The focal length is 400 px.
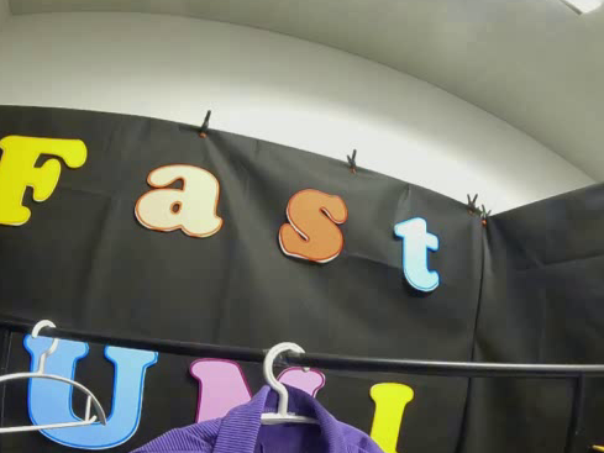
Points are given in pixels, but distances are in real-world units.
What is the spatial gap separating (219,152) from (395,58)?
4.861 ft

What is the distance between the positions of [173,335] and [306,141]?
98.4 cm

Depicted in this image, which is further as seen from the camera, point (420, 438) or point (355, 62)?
point (355, 62)

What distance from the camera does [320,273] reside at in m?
1.171

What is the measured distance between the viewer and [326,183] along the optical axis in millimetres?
1361

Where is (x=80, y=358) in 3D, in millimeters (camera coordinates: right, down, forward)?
(-541, 346, 802)

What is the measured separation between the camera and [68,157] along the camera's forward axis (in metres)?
1.068

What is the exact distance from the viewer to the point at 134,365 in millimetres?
846

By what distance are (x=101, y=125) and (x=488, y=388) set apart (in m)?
1.682

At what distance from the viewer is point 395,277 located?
126.2 cm

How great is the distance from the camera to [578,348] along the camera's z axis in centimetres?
90.9

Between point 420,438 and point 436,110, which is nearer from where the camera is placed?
point 420,438

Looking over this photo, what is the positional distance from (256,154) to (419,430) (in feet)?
3.793

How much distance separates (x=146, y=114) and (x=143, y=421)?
1180 mm

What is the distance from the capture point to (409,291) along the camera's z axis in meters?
1.253

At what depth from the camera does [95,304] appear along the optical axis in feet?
2.920

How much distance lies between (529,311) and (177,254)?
114.0 centimetres

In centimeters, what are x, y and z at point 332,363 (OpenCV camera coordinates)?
(3.9, 17.8, 43.1)

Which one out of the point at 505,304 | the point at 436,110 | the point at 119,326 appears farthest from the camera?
the point at 436,110

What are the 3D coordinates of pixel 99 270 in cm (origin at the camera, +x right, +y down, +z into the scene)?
(-52.9, 11.3, 93.6)

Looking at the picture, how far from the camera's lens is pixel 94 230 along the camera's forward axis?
986 mm

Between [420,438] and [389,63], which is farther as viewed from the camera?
[389,63]

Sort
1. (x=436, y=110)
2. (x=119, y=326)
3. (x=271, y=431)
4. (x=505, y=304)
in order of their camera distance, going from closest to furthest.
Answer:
1. (x=271, y=431)
2. (x=119, y=326)
3. (x=505, y=304)
4. (x=436, y=110)
